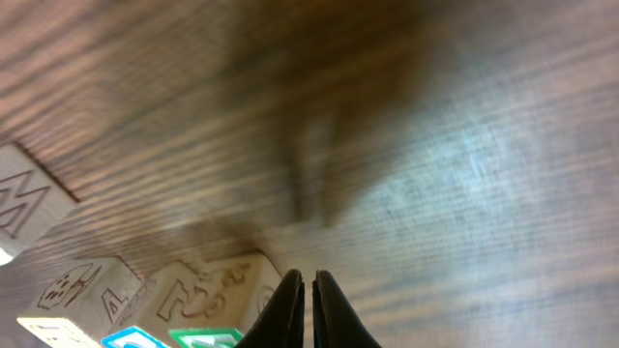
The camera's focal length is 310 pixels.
what depth is the surface at <446, 117> at
I need it in cm.

7.8 centimetres

Say the depth of the surface at <384, 119>. I need it in cm.

8.1 centimetres

Range to the surface at <231, 289>? I need it in cm.

11.1 centimetres

how about the surface at <496, 260>, is it farther than 5 centimetres from the camera
Yes or no?

Yes

